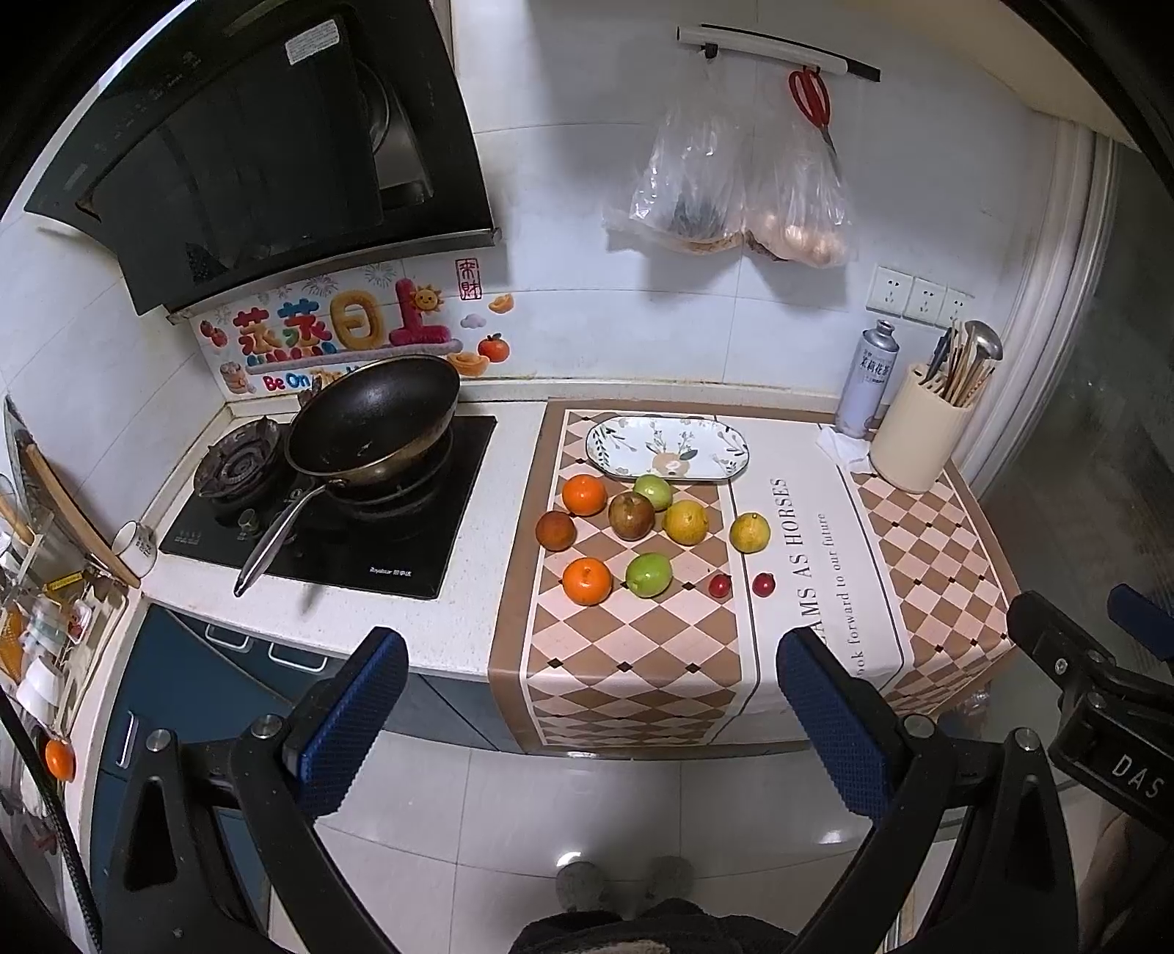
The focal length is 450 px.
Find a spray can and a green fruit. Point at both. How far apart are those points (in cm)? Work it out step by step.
Spray can: pixel (878, 349), depth ≈ 65.3 cm
Green fruit: pixel (650, 574), depth ≈ 55.2 cm
Difference in the image plane ≈ 57.3 cm
Depth difference = 65.3 - 55.2 = 10.1 cm
Distance = √(difference in the image plane² + depth difference²) = √(57.3² + 10.1²) = 58.2 cm
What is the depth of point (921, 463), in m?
0.637
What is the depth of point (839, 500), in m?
0.678
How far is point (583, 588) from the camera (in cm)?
54.7
